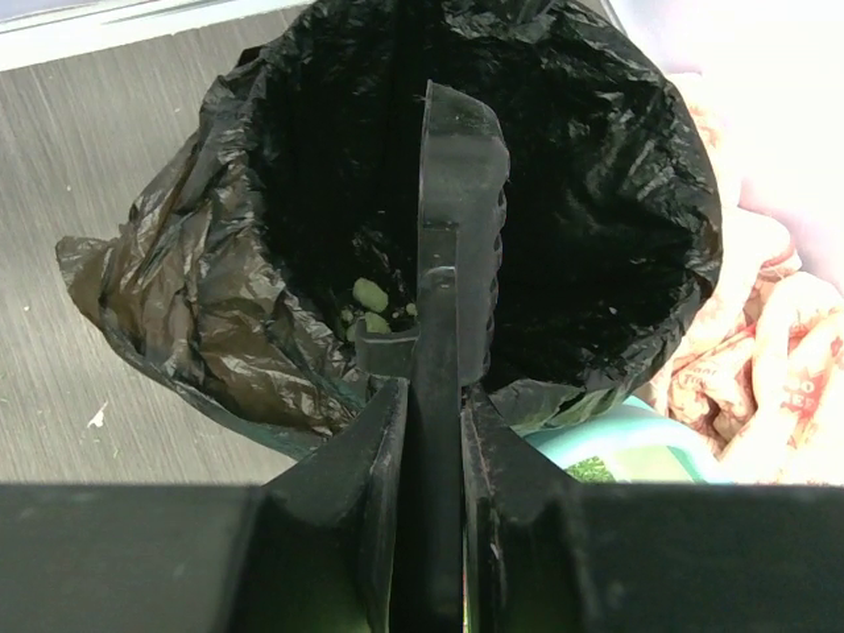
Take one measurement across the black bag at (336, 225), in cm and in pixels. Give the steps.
Physical size ≈ 32.9 cm
Edges: (58, 256), (715, 183)
Apparent size = √((715 − 58)² + (256 − 183)²) = 661 px
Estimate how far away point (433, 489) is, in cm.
10.7
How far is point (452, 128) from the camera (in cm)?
16.5
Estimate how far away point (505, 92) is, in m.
0.330
